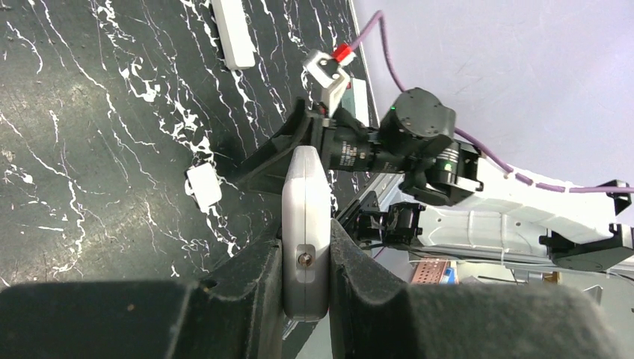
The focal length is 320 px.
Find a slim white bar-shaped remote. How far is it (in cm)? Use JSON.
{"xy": [229, 15], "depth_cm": 40.5}
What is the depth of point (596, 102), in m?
0.614
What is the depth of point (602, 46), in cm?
57.3
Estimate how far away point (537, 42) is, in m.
0.618
